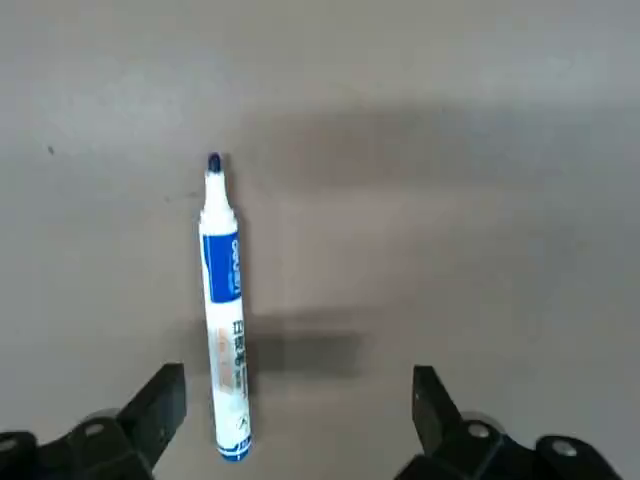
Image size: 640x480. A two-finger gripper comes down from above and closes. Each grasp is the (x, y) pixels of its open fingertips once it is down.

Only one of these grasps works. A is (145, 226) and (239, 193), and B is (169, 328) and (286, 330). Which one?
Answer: B

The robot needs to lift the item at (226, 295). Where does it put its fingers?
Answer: [[184, 315], [270, 314]]

